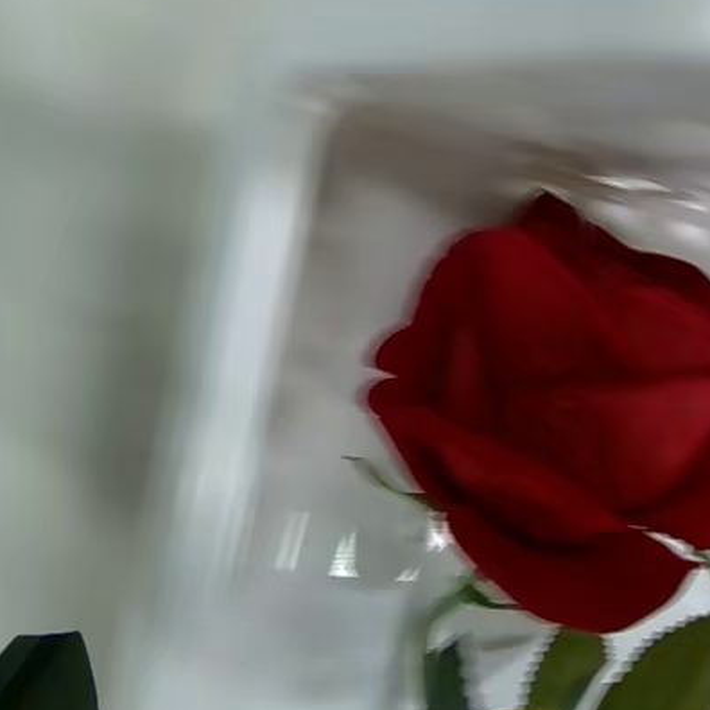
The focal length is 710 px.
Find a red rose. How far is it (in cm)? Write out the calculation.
Position in the image: (554, 397)
Opposite edges: (472, 560), (701, 273)
Size in the image = √((701 − 472)² + (560 − 273)²) = 367 px
Actual size ≈ 6.9 cm
Depth = focal length × actual size ÷ size in the image = 710 × 6.9 ÷ 367 = 13.3 cm
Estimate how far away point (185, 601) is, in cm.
18.6
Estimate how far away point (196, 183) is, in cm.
16.1
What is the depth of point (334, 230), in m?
0.172
